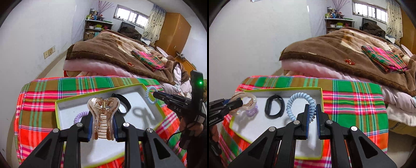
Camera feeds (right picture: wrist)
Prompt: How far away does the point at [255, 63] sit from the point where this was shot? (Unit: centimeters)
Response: It's roughly 74.5 centimeters from the lens.

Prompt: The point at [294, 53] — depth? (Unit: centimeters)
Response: Close to 36.8 centimeters.

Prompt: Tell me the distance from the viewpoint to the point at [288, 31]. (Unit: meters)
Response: Maybe 0.930 meters.

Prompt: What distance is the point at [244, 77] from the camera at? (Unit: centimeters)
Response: The camera is 66.9 centimeters from the point at [244, 77].

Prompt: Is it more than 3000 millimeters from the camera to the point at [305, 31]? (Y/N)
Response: N

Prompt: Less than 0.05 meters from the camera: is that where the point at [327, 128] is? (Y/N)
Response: N

